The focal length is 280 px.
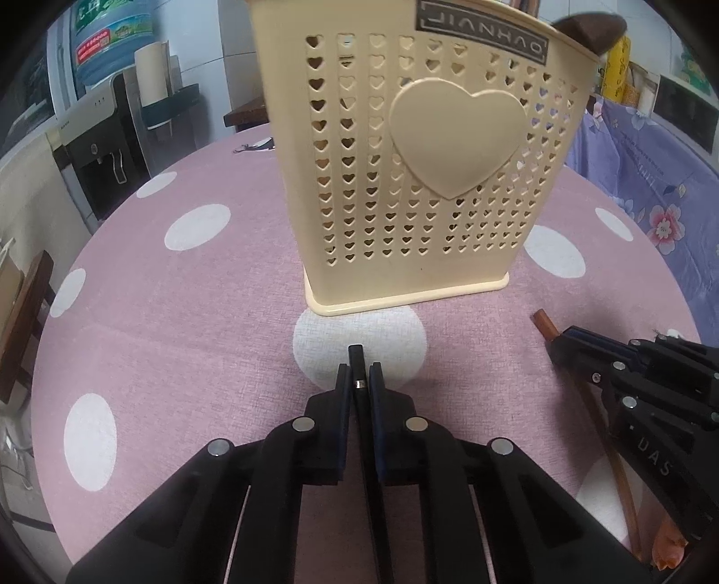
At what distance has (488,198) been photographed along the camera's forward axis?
0.359ft

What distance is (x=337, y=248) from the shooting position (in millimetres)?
121

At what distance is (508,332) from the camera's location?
0.145 m

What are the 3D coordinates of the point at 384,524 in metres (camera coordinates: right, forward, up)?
(0.010, 0.085, -0.092)

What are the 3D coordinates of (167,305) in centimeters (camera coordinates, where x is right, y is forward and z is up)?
(-13.5, 15.9, -0.3)

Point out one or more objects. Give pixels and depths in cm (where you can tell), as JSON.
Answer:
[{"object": "black chopstick", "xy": [357, 353], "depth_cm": 13.5}, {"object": "dark utensil handle", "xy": [589, 27]}, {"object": "wooden chair", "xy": [22, 324]}, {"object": "cream heart-pierced utensil holder", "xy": [404, 179], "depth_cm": 9.6}, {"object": "water dispenser", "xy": [104, 148]}, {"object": "pink dotted table", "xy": [202, 314], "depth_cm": 15.4}]

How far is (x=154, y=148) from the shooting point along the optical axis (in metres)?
0.496

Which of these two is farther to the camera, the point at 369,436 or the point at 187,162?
the point at 187,162

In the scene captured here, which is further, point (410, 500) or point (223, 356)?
point (223, 356)

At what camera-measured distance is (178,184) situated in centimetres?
28.0

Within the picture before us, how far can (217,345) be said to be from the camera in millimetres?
141

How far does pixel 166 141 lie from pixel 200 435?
32.05 inches

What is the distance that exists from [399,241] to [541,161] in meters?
0.079

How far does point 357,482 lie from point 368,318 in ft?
0.284

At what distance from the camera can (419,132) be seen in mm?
79

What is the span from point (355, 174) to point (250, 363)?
0.348ft

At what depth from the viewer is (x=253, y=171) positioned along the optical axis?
0.278 m
